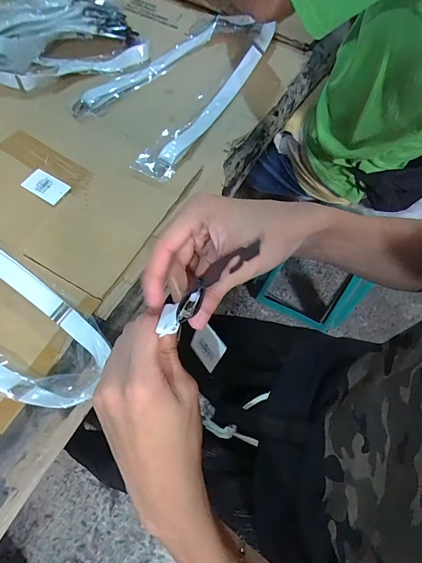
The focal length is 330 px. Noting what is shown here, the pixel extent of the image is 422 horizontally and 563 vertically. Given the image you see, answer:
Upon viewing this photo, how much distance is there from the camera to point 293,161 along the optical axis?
2.515ft

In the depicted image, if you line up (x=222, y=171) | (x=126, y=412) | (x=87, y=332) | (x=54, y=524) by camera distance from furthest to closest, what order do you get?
(x=54, y=524) > (x=222, y=171) > (x=87, y=332) > (x=126, y=412)

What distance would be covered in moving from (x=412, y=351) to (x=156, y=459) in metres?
0.240

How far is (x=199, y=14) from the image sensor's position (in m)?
0.685

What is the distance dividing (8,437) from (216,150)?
1.603 feet

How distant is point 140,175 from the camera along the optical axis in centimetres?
50.5

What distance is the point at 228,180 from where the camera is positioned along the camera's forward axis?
53.7cm

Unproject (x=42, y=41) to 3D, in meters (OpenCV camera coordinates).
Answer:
(-0.309, -0.439, 0.605)

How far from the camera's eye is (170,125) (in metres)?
0.569

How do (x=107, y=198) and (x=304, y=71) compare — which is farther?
(x=304, y=71)

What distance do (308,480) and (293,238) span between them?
269mm

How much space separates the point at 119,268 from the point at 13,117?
0.340m

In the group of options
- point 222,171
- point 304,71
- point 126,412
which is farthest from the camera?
point 304,71

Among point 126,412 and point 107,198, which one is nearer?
point 126,412

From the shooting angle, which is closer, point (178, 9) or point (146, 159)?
point (146, 159)

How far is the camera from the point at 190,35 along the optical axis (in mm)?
677

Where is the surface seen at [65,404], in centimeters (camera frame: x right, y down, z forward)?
(-15.0, 12.7, 34.2)

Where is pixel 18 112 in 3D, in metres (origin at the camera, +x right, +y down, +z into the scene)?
(-0.325, -0.285, 0.559)

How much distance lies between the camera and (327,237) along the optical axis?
269 mm

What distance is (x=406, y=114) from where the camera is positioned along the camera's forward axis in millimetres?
533

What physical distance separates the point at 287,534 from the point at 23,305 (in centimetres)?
41.2

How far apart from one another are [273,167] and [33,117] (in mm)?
526

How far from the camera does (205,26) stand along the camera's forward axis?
67.0 cm
